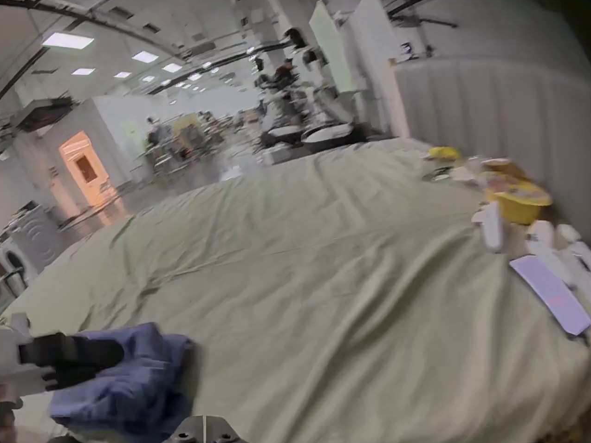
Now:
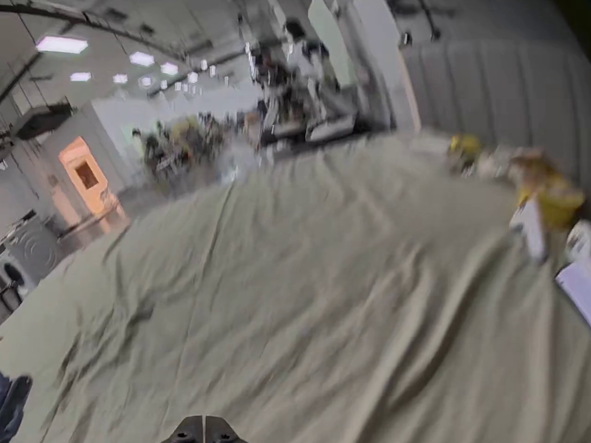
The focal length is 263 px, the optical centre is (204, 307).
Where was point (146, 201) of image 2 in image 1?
[144, 195]
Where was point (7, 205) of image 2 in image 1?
[6, 196]
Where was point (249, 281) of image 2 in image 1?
[241, 263]
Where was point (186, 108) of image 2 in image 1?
[187, 106]
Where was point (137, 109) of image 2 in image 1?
[138, 106]
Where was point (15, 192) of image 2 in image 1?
[15, 183]
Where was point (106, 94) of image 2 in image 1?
[108, 90]
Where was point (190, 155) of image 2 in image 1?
[190, 153]
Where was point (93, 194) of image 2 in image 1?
[92, 187]
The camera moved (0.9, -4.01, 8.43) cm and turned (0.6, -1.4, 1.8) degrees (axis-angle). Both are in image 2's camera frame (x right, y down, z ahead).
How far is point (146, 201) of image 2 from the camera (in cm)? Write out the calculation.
Match in image 1: (144, 195)
Lens distortion: too large to triangulate
Depth: about 485.7 cm
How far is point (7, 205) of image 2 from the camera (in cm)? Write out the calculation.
Match in image 1: (6, 196)
Lens distortion: too large to triangulate
Depth: about 582.7 cm
